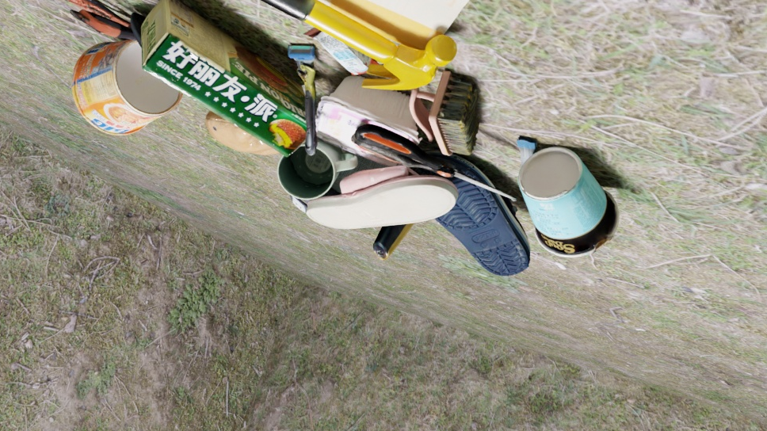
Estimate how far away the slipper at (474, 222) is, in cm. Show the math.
Edge pixels: (430, 155), (529, 258)
Actual size across the view ≈ 21.8 cm
Apparent size = √((529 - 430)² + (258 - 155)²) = 143 px
Focal length ≈ 730 px
Depth = focal length × actual size / apparent size = 730 × 21.8 / 143 = 111.3 cm
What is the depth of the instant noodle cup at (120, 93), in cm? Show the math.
Edge pixels: (85, 51), (149, 123)
Actual size across the view ≈ 14.9 cm
Apparent size = √((149 - 85)² + (123 - 51)²) = 96 px
Depth = focal length × actual size / apparent size = 730 × 14.9 / 96 = 113.3 cm
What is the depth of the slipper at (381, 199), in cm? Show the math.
Edge pixels: (307, 216), (457, 191)
Actual size across the view ≈ 22.3 cm
Apparent size = √((457 - 307)² + (216 - 191)²) = 152 px
Depth = focal length × actual size / apparent size = 730 × 22.3 / 152 = 107.1 cm
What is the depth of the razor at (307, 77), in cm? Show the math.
Edge pixels: (307, 44), (307, 157)
Actual size across the view ≈ 14.5 cm
Apparent size = 157 - 44 = 113 px
Depth = focal length × actual size / apparent size = 730 × 14.5 / 113 = 93.7 cm
